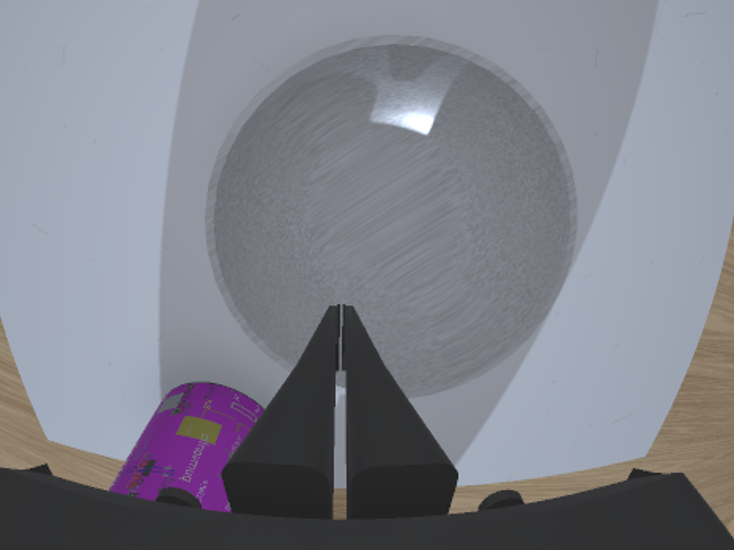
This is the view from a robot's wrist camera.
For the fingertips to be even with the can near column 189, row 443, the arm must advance 1.3 cm.
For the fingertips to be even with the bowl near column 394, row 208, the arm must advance 5.5 cm.
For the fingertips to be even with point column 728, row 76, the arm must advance 5.3 cm.
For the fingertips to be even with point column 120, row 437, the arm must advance 6.6 cm.
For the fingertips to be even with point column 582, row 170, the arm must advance 5.7 cm.
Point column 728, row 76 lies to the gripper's right.
